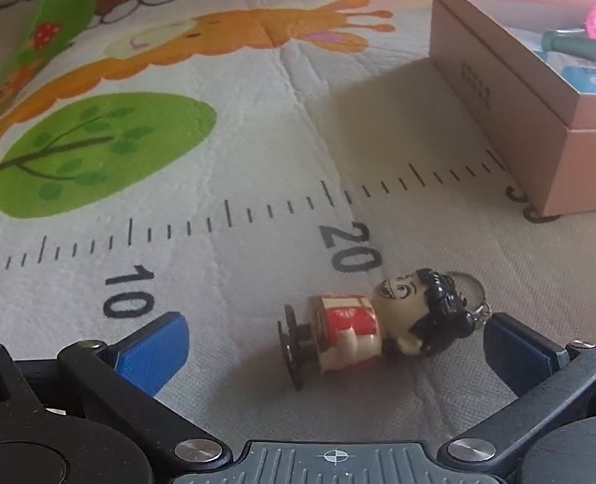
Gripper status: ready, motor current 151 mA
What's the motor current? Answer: 151 mA
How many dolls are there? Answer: Just one
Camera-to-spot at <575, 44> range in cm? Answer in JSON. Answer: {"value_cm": 25.3}
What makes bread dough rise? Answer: Yeast
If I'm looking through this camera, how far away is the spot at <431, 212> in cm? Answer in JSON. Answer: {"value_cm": 21.8}
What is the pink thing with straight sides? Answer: It's an open box with a few things inside.
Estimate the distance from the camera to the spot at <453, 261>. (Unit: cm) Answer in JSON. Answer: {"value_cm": 19.5}
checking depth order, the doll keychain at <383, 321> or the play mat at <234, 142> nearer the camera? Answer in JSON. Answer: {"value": "doll keychain"}
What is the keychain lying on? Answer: It's lying on a white mat printed with pictures and a ruler scale.
